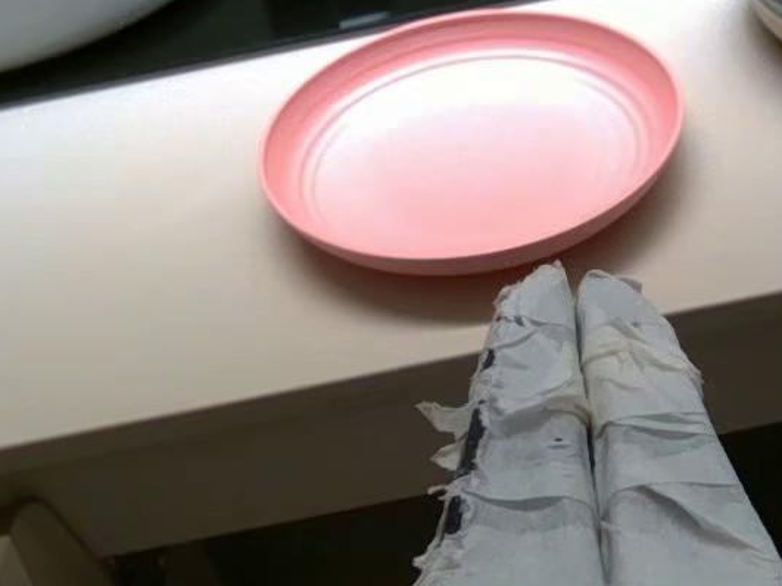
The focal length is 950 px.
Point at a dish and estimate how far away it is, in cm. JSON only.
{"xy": [473, 134], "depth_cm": 46.2}
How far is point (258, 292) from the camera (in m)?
0.409
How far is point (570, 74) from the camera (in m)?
0.484
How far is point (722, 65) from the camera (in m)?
0.480
